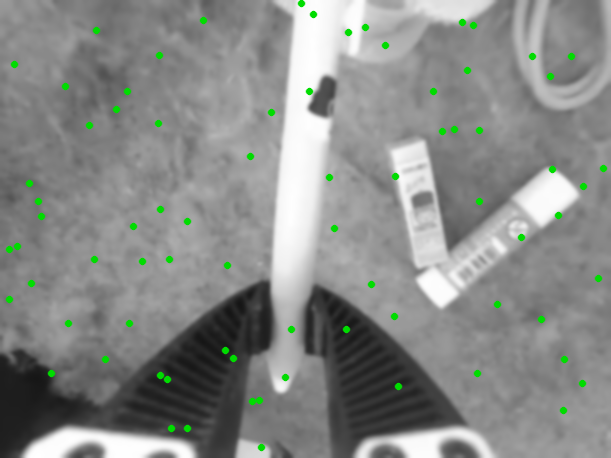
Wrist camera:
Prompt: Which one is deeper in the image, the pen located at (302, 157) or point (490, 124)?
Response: point (490, 124)

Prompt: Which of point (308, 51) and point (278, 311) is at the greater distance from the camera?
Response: point (278, 311)

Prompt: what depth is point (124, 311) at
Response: 23.9 centimetres

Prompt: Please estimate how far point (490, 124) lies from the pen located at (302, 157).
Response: 14.1 centimetres

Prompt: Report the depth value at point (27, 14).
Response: 19.8 centimetres

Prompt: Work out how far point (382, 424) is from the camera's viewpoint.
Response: 8.3 centimetres

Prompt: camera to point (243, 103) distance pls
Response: 20.8 centimetres

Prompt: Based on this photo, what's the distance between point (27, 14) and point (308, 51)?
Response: 16.5 centimetres

